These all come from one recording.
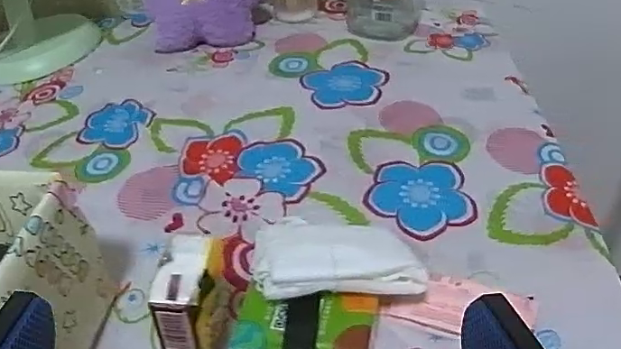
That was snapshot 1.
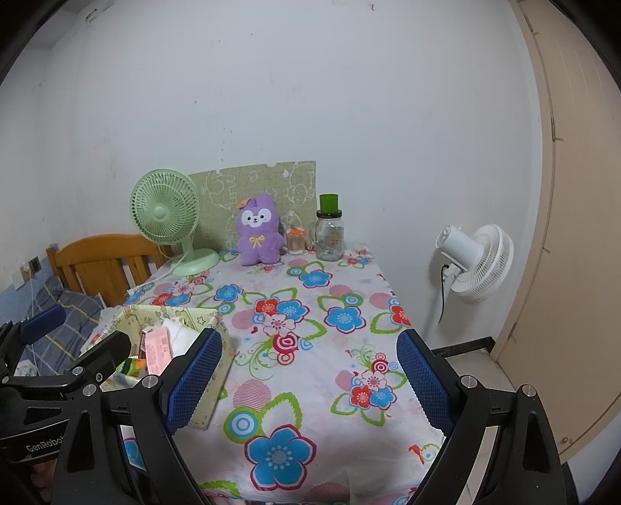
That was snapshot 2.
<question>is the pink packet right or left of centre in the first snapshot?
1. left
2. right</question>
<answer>2</answer>
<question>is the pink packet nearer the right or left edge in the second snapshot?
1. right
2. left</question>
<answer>2</answer>
